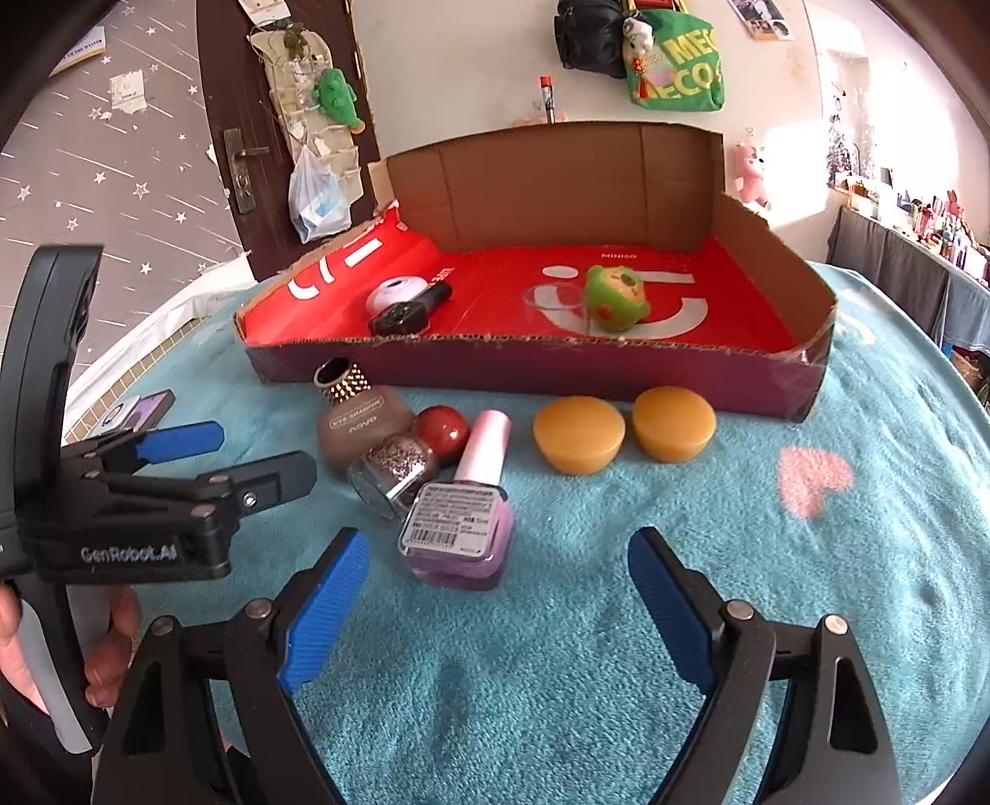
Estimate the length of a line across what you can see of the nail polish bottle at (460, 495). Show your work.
Real size ≈ 3.3 cm
Edges: (422, 488), (510, 506)
Size in pixels = √((510 − 422)² + (506 − 488)²) = 90 px
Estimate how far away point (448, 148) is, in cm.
32.4
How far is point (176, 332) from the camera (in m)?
0.565
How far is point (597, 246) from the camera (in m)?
0.360
